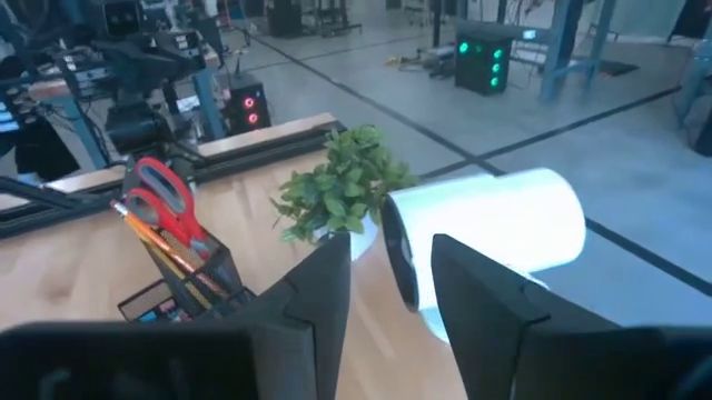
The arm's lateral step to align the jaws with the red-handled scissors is 218 mm left.
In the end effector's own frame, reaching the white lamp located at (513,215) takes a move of 116 mm right, 57 mm down and 169 mm forward.
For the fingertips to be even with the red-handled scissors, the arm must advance 262 mm.
